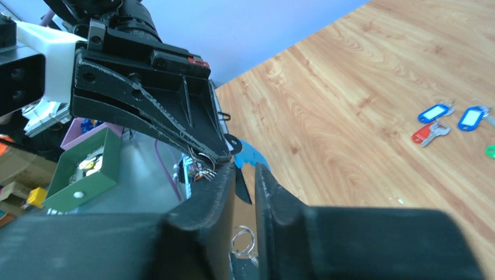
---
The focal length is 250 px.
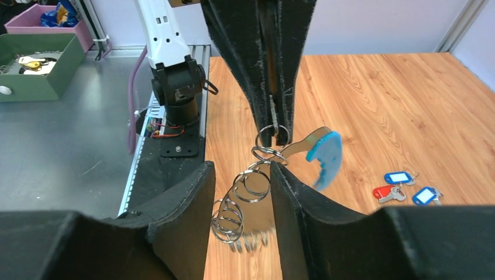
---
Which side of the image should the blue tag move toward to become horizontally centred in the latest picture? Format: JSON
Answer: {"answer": "left"}
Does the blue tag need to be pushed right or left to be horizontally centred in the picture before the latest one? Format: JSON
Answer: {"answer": "left"}
